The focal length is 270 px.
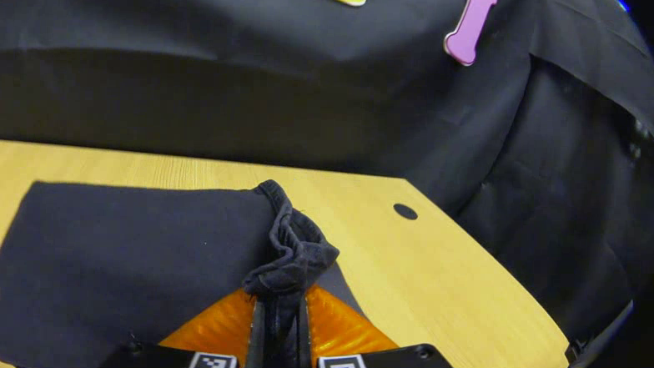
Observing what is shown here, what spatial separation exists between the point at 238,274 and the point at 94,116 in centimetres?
31.8

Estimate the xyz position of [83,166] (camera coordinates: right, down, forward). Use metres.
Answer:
(-0.329, -0.026, 0.249)

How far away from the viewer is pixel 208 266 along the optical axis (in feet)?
0.54

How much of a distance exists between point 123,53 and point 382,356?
1.301 feet

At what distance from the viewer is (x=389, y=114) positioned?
1.499ft

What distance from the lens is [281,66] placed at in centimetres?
33.9

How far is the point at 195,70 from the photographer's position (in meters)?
0.29

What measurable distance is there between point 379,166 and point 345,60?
0.25 metres

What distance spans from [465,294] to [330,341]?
0.32 metres

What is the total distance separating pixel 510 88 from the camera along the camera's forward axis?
0.56m

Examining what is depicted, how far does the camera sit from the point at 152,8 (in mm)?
207

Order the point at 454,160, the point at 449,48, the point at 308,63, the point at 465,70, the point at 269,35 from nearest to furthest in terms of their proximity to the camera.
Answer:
the point at 269,35, the point at 308,63, the point at 449,48, the point at 465,70, the point at 454,160

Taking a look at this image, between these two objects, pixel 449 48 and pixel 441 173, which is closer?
pixel 449 48

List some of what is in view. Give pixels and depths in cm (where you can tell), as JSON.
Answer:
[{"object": "wooden table", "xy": [468, 290], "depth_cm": 31.8}, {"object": "dark jeans", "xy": [127, 256]}]

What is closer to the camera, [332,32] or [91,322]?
[91,322]

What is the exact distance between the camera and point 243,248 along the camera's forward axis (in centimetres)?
19.3

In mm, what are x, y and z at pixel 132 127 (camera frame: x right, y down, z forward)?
(-270, -91, 293)

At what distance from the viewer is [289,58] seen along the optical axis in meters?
0.34
